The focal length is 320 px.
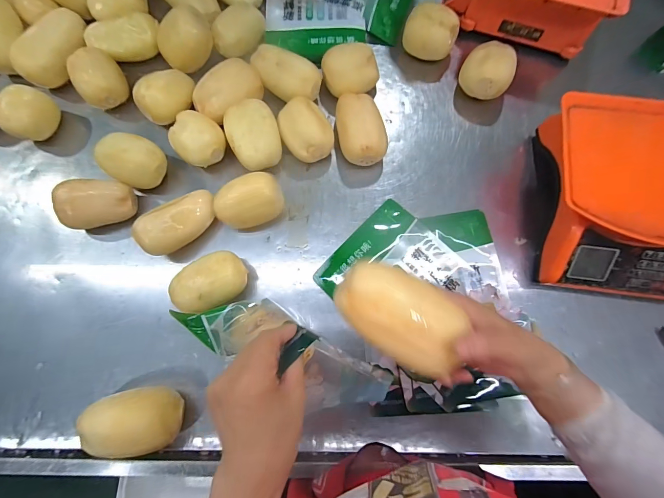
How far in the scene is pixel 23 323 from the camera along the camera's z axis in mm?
530

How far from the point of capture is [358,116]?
21.15 inches

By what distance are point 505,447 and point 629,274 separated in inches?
12.80

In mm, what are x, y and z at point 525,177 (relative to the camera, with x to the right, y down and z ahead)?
(351, -131, 588)

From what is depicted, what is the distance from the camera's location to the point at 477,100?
616mm

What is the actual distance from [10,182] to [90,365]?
38.8cm

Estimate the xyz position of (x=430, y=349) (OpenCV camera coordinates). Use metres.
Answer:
(0.083, 0.084, 0.270)

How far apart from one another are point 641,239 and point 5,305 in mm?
967

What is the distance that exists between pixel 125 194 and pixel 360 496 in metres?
0.554

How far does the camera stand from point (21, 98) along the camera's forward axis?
1.848 feet

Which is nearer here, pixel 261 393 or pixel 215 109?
pixel 261 393

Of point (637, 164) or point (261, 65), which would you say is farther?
point (261, 65)

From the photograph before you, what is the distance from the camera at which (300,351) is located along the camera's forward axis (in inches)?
11.14

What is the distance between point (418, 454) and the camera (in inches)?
19.16

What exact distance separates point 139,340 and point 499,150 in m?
0.707

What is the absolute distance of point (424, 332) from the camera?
0.265 meters

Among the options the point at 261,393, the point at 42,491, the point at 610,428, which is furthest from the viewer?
the point at 42,491

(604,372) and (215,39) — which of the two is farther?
(215,39)

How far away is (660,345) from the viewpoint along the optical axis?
1.674 ft

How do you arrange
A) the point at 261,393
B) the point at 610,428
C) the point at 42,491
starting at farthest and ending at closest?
1. the point at 42,491
2. the point at 610,428
3. the point at 261,393

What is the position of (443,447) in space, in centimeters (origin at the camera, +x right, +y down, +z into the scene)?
(16.6, 29.6, 48.3)

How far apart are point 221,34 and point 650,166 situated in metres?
0.742

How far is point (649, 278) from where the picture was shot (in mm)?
496
